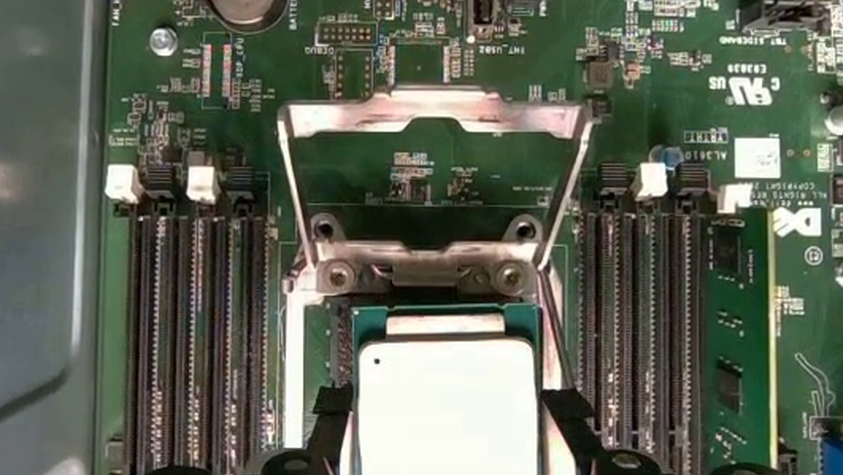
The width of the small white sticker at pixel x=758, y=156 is 1.3 cm.
